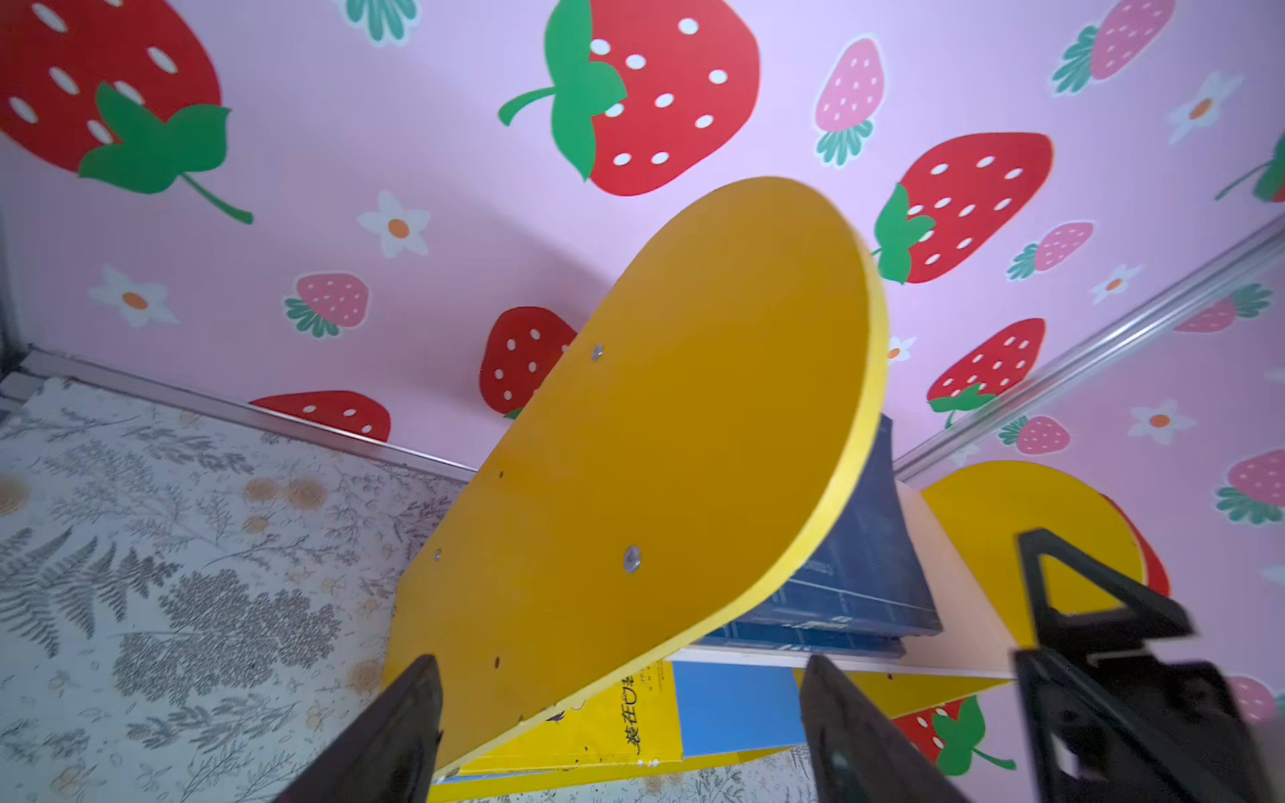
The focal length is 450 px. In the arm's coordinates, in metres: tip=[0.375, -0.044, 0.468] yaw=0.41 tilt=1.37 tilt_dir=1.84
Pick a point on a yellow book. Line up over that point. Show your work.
Yellow book: pixel (622, 729)
Spot straight below the gripper: below the image
Offset right in the image ≈ 0.192 m
Offset up in the image ≈ 0.095 m
Image right, in the arm's axes = (cos(yaw), sin(yaw)) = (cos(0.41), sin(0.41)) = (0.917, 0.399)
Image up, in the arm's axes = (-sin(yaw), cos(yaw)) = (-0.399, 0.917)
Move = offset right × image right + offset up × image up = 0.192 × (0.917, 0.399) + 0.095 × (-0.399, 0.917) = (0.138, 0.164) m
Target = tip + move = (0.375, -0.044) + (0.138, 0.164) = (0.513, 0.120) m
Distance to move = √(0.138² + 0.164²) = 0.214 m
Lined up already (within 0.02 m)? 0.214 ≥ 0.02, so no
